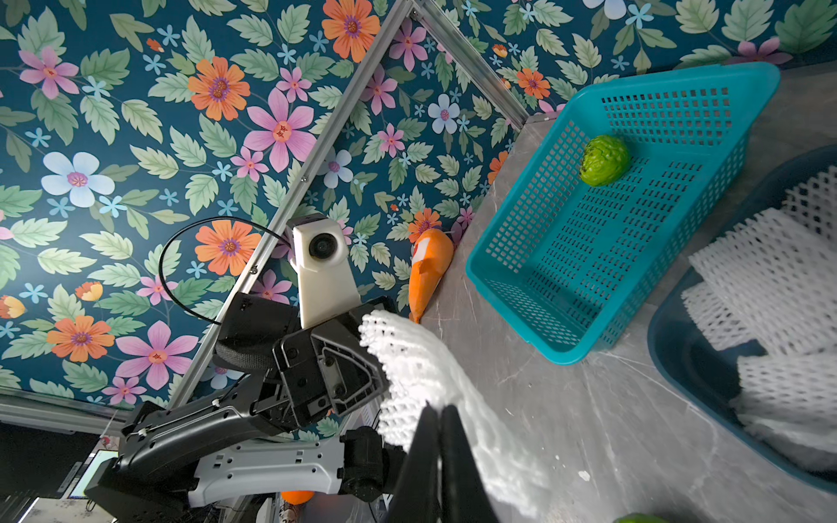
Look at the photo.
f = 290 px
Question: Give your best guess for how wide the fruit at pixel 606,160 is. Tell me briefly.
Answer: 6.7 centimeters wide.

